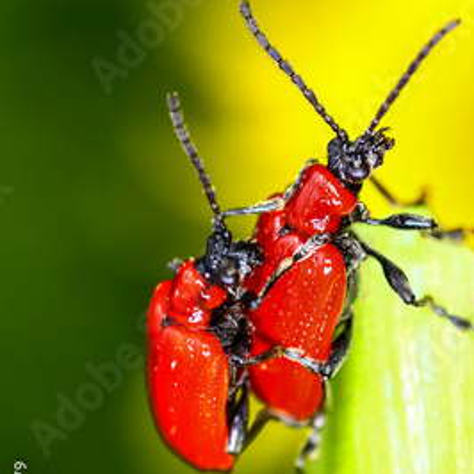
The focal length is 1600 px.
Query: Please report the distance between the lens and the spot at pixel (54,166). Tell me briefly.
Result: 43 millimetres, roughly.
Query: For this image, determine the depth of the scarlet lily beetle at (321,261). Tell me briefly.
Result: The depth is 39 millimetres.
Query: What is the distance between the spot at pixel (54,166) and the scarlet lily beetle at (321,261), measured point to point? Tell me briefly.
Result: It's about 9 millimetres.
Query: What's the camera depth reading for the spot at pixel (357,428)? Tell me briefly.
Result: About 32 millimetres from the camera.
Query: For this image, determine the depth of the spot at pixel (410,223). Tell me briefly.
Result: About 35 millimetres.
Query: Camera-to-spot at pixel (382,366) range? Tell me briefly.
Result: 33 millimetres from the camera.
